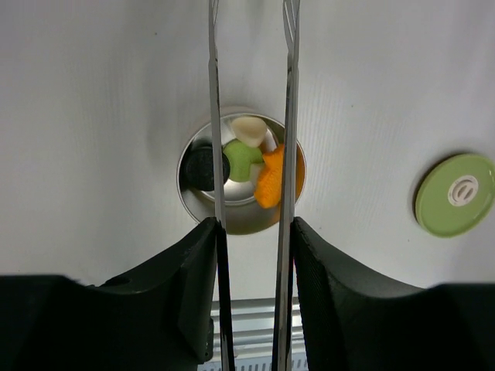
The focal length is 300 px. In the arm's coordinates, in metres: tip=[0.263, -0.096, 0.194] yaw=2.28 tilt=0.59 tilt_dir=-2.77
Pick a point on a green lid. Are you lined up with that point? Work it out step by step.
Green lid: pixel (456, 193)
Where the gripper would land: (220, 155)
Error right in the image ≈ 0.299 m
Error up in the image ≈ -0.067 m
Image right, in the arm's axes = (cos(yaw), sin(yaw)) = (cos(2.28), sin(2.28)) = (-0.651, 0.759)
Image up, in the arm's axes = (-sin(yaw), cos(yaw)) = (-0.759, -0.651)
Move = error right × image right + error up × image up = 0.299 × (-0.651, 0.759) + (-0.067) × (-0.759, -0.651) = (-0.144, 0.271) m
New position = tip + move = (0.263, -0.096) + (-0.144, 0.271) = (0.119, 0.175) m
Length of the move = √((-0.144)² + 0.271²) = 0.307 m
Lined up (within 0.02 m)? 0.307 ≥ 0.02, so no
